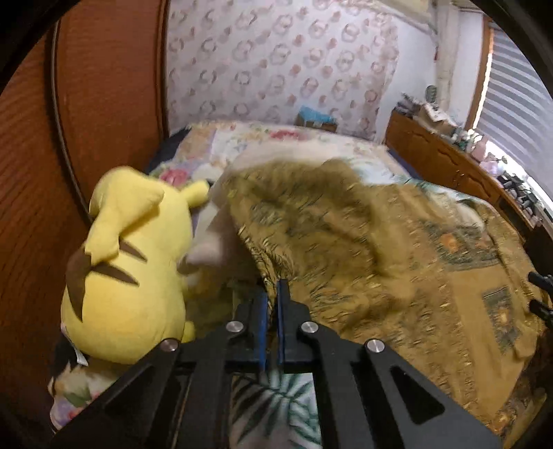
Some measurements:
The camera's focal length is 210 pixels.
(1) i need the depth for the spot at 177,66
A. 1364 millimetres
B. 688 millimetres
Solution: A.
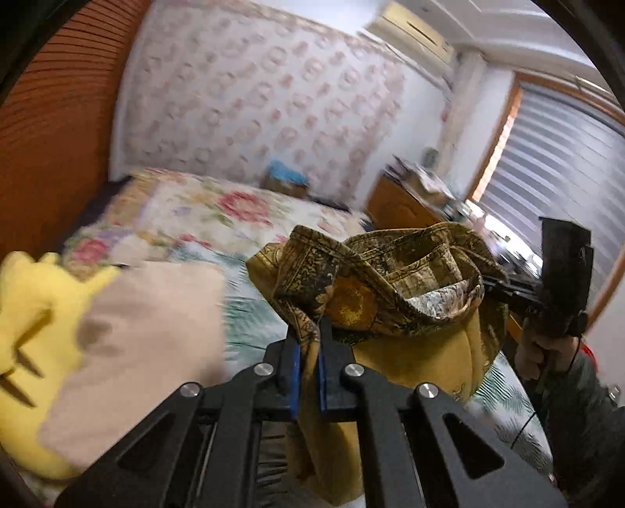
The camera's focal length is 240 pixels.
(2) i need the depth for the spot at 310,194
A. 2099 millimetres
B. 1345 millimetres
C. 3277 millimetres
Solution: A.
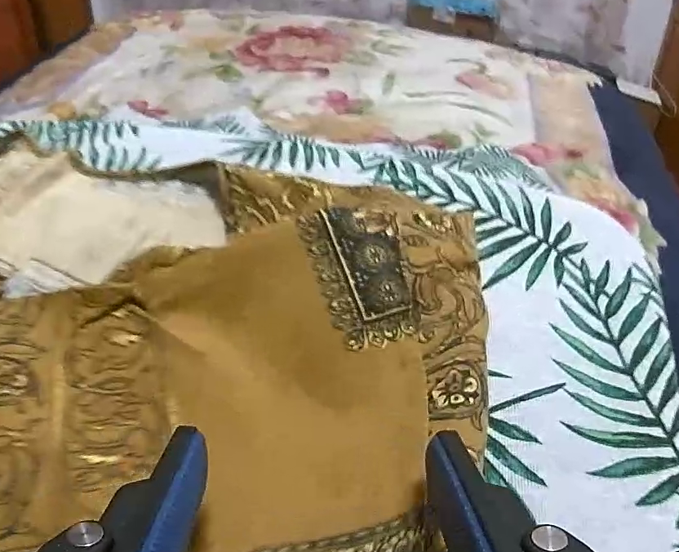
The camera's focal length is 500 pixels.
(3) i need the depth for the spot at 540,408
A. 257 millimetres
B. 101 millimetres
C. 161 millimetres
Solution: C.
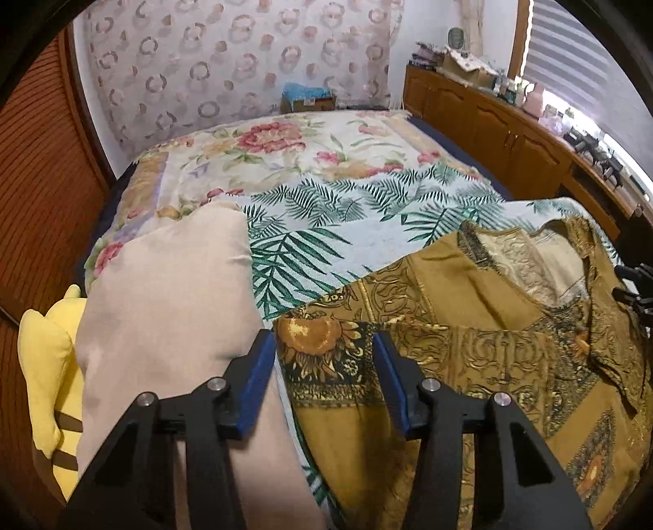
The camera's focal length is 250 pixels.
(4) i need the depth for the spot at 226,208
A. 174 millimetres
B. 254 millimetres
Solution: A.
